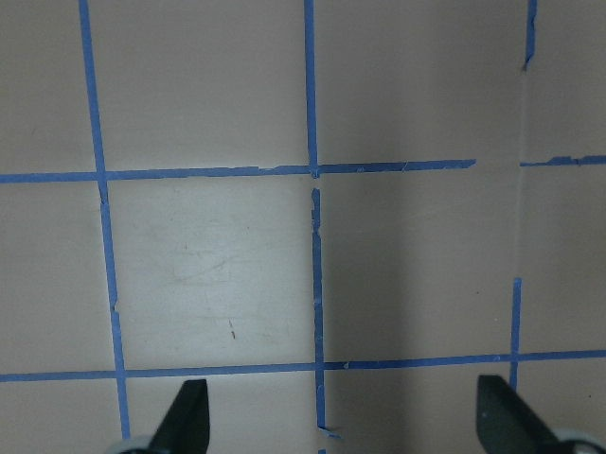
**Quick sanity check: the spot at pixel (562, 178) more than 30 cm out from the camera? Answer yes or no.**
yes

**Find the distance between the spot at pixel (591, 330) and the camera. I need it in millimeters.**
542 mm

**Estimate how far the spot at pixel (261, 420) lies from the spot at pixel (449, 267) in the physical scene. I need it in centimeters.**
30.0 cm

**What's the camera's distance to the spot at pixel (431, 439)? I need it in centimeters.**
56.0 cm

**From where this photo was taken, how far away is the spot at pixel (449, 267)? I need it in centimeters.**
52.3 cm

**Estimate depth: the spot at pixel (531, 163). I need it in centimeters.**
50.5 cm

